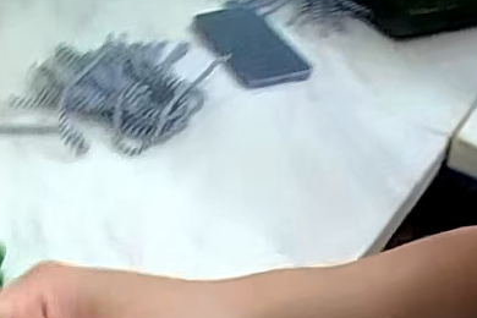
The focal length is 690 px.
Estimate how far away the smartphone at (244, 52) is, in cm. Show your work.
Edges: (193, 19), (309, 75)
Real size parallel to the image plane ≈ 13.1 cm
Size in pixels = √((309 - 193)² + (75 - 19)²) = 129 px
Depth = focal length × real size / size in pixels = 690 × 13.1 / 129 = 70.1 cm
